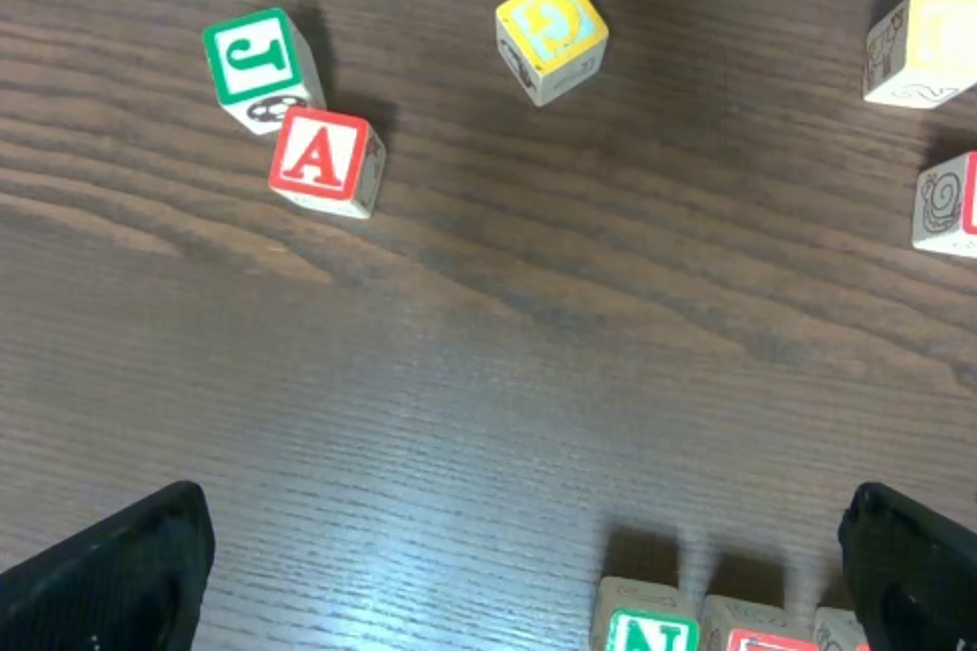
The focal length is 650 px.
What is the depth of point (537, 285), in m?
0.250
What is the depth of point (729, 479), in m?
0.244
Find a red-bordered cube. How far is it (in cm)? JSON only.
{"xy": [331, 153], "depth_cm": 22.3}
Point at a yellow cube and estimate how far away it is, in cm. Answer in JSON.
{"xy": [927, 61], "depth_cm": 22.6}
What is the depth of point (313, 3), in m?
0.259
